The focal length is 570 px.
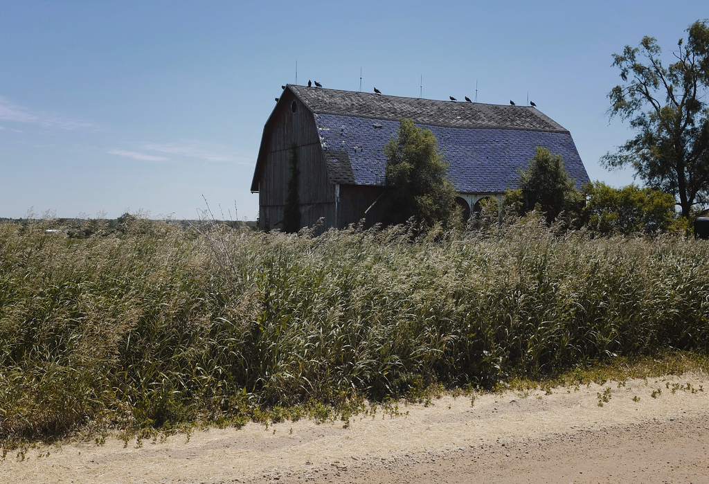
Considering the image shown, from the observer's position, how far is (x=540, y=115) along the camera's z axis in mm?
38969

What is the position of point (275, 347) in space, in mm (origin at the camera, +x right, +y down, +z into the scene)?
(-891, 1194, 6492)

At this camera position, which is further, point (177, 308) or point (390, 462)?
point (177, 308)

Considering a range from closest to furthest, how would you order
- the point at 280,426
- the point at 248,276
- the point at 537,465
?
the point at 537,465 < the point at 280,426 < the point at 248,276

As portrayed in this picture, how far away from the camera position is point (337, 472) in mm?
4703

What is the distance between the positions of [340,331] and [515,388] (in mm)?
2309

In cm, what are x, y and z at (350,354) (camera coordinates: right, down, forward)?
(-5, 136, 692)

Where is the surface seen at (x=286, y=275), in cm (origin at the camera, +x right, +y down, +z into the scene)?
(-89, 44, 749)

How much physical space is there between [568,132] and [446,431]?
3495 centimetres

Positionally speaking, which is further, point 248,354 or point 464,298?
point 464,298

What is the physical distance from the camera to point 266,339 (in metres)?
6.54

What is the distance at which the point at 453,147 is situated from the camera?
31922 millimetres

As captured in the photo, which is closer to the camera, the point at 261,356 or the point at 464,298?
the point at 261,356

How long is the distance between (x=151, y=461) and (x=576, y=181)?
32.8 m

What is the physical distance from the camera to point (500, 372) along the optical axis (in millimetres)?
7293

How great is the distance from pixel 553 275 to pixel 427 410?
11.5 ft

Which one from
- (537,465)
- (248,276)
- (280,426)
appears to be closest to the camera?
(537,465)

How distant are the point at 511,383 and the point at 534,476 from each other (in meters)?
2.65

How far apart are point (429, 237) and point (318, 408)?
4.74m

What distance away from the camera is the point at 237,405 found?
6000mm

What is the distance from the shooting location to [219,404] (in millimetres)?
6051

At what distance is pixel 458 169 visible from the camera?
1212 inches

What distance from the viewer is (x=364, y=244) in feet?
31.1
